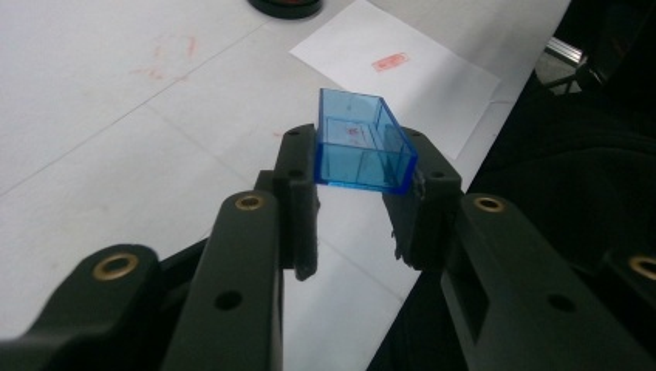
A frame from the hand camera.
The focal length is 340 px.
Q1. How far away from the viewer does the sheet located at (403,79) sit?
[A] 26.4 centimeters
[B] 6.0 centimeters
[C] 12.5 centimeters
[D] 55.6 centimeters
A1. A

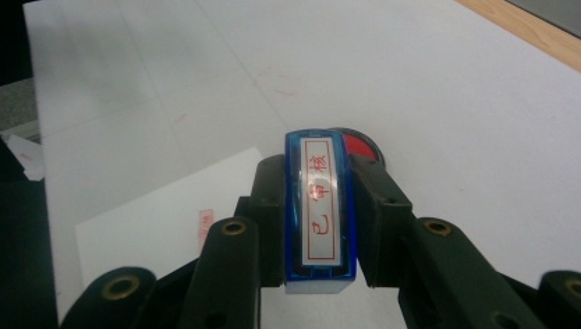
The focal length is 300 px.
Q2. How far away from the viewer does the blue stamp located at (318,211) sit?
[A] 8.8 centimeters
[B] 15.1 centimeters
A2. A

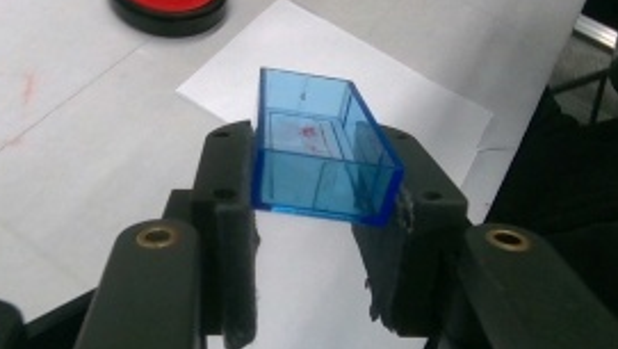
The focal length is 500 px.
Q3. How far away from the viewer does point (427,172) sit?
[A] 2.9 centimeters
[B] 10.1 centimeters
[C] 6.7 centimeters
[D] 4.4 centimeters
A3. B

